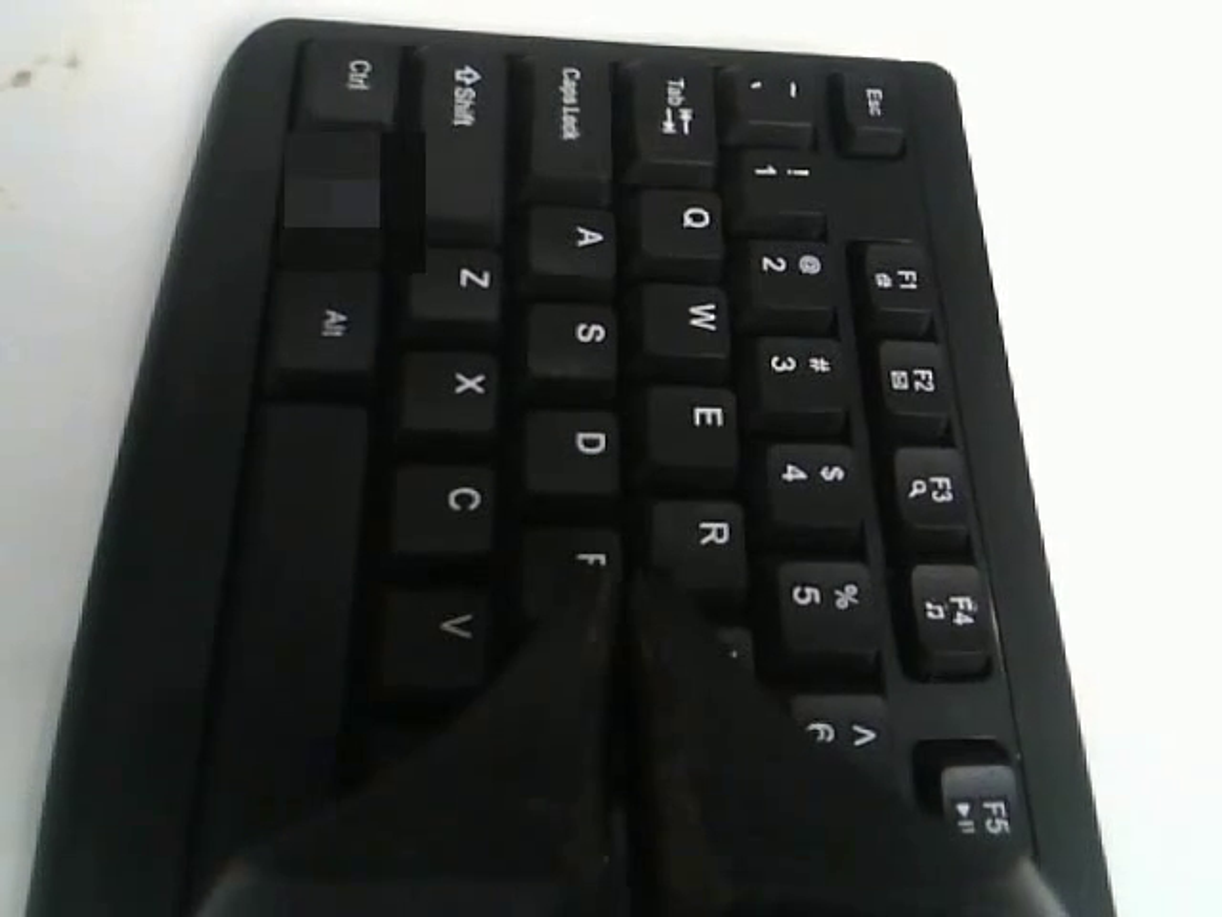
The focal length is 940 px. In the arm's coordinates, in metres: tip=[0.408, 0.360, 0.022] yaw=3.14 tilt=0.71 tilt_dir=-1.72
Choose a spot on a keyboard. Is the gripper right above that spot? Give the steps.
Keyboard: at (520, 310)
Spot straight below the gripper: (605, 690)
Gap right in the picture ≈ -0.015 m
Gap up in the picture ≈ 0.060 m
Picture right, in the arm's axes = (cos(yaw), sin(yaw)) = (cos(3.14), sin(3.14)) = (-1.000, 0.002)
Picture up, in the arm's axes = (-sin(yaw), cos(yaw)) = (-0.002, -1.000)
Move = gap right * picture right + gap up * picture up = -0.015 * (-1.000, 0.002) + 0.060 * (-0.002, -1.000) = (0.015, -0.060) m
New position = tip + move = (0.408, 0.360) + (0.015, -0.060) = (0.423, 0.300) m
Distance to move = sqrt(0.015^2 + (-0.060)^2) = 0.062 m
Lined up (within 0.02 m)? 0.062 >= 0.02, so no
